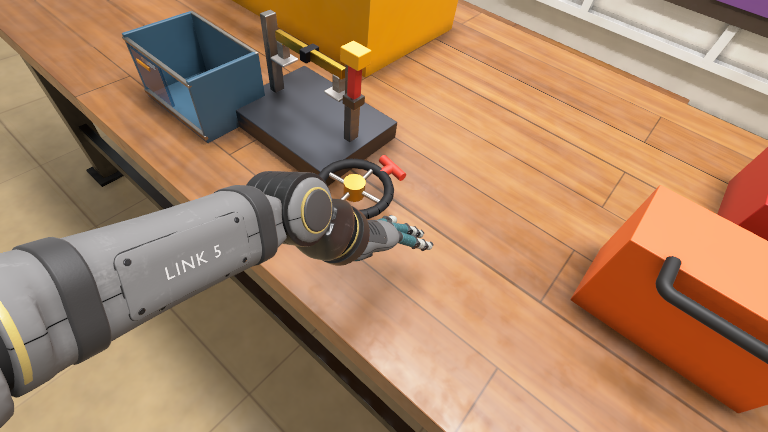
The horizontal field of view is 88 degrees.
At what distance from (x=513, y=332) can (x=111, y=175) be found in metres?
1.730

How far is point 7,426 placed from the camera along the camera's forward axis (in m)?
1.090

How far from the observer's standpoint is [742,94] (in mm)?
2260

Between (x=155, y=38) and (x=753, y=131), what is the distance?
302.1 cm

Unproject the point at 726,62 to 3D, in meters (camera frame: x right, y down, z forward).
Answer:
(1.868, -0.837, 2.181)

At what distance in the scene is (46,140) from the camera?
175.5 cm

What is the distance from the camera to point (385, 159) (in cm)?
66.1

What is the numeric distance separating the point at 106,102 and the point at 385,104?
55.3cm

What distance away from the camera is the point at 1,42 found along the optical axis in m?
2.167

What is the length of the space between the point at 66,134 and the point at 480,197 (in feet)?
6.390

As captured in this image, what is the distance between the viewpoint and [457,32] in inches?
43.39

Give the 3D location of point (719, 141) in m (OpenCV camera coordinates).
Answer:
(0.757, -0.168, 0.902)

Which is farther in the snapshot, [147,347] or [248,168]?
[147,347]

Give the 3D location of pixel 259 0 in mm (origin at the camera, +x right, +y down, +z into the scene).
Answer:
(-315, -545, 1011)

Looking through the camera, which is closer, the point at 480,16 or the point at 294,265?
the point at 294,265

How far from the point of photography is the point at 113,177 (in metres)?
1.644

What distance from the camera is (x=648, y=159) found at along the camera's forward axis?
0.837 meters

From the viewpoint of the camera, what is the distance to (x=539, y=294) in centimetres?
60.7

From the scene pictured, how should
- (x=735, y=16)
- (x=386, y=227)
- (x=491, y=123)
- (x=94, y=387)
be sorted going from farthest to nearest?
1. (x=735, y=16)
2. (x=94, y=387)
3. (x=491, y=123)
4. (x=386, y=227)

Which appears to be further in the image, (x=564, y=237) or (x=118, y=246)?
(x=564, y=237)

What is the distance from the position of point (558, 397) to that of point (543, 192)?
14.49 inches

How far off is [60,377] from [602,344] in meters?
1.432

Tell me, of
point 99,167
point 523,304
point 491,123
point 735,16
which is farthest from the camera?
point 735,16
